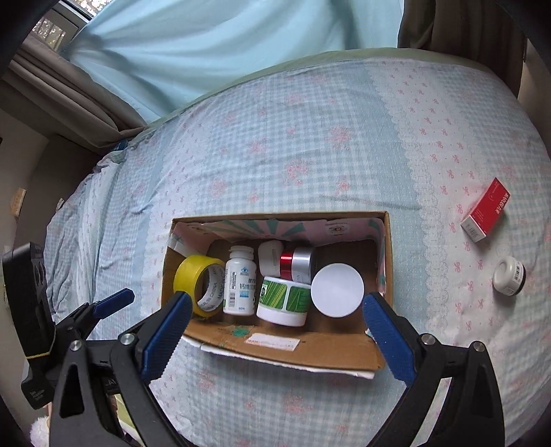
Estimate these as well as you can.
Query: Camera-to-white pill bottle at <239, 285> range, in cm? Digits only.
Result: 30.2
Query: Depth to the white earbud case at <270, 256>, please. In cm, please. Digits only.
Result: 32.6
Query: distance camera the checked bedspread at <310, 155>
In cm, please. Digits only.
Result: 36.1
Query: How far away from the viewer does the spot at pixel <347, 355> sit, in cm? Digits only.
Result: 19.7
